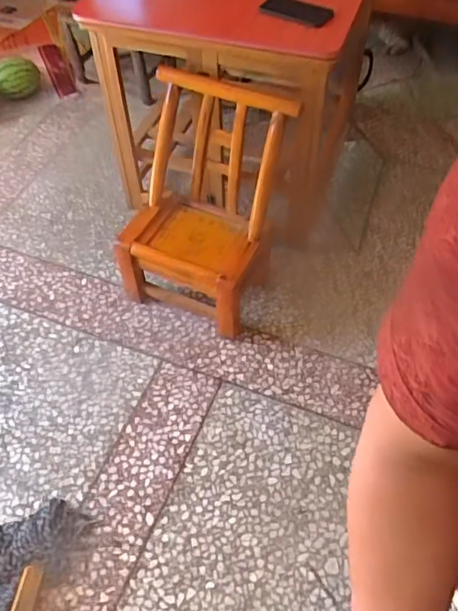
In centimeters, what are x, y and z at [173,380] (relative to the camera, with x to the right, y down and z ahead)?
(-14.0, 18.8, 137.6)

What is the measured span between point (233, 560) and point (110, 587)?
10.00 inches

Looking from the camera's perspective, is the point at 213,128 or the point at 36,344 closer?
the point at 213,128

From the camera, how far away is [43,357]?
142.3cm

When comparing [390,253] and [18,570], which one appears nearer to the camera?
[18,570]

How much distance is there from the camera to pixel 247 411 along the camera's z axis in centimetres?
132.1

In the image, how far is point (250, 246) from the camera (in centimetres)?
129.8

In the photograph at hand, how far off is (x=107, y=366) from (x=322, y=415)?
0.55m

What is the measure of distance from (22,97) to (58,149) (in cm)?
36.7

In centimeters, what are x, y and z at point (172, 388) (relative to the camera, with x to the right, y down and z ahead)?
(-14.2, 20.6, 136.3)

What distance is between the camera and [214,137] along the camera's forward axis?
130.0 cm

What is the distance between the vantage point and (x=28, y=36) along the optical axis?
2363 millimetres

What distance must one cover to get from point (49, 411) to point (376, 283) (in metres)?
0.93

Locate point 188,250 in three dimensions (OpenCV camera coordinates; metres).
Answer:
(-0.100, -0.137, 1.340)

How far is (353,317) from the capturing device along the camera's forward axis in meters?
1.47

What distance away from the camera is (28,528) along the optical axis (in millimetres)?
1123

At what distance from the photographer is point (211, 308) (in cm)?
143.5

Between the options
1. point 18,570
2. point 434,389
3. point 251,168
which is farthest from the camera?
point 251,168

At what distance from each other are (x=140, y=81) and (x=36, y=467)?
1.33 meters

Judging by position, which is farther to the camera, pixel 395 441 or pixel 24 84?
pixel 24 84

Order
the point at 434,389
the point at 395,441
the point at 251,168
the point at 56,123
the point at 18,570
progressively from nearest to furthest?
1. the point at 434,389
2. the point at 395,441
3. the point at 18,570
4. the point at 251,168
5. the point at 56,123

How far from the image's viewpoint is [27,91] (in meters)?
2.14

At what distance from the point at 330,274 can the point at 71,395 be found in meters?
0.78
